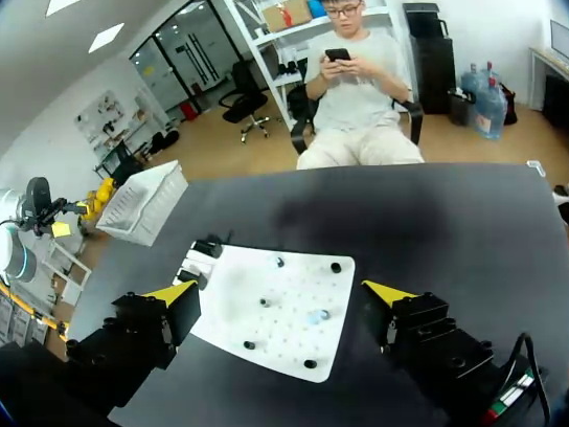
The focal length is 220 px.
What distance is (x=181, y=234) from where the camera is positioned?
455mm

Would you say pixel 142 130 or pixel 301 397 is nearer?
pixel 301 397

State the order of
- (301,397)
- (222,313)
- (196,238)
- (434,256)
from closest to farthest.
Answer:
(301,397), (434,256), (222,313), (196,238)

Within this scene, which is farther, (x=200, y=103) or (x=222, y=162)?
(x=200, y=103)

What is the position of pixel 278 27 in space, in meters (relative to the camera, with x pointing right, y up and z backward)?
(-0.048, 1.386, -1.223)

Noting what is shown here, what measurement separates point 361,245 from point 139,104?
566.1 cm

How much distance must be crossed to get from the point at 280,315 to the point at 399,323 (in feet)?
0.699

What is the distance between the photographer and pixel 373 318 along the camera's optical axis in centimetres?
8.3

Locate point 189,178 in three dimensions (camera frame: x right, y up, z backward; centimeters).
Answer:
(-110.1, 40.3, -239.4)

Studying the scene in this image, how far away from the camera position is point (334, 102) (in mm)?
894

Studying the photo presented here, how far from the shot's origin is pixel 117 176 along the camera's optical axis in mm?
2592

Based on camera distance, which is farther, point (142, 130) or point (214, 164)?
point (142, 130)

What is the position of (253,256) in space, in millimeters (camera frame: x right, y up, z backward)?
(-47, -66, -331)

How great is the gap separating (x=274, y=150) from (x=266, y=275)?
1874 mm

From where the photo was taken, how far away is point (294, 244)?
325 millimetres

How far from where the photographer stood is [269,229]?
1.194 ft

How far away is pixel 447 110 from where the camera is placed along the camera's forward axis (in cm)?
144.2

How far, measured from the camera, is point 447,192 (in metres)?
0.270

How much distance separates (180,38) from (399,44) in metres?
4.258

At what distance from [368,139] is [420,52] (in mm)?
1370

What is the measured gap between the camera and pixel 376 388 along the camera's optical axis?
16.0 cm

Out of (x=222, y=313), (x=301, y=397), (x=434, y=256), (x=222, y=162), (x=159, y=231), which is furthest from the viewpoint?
(x=222, y=162)

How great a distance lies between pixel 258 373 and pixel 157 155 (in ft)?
14.835
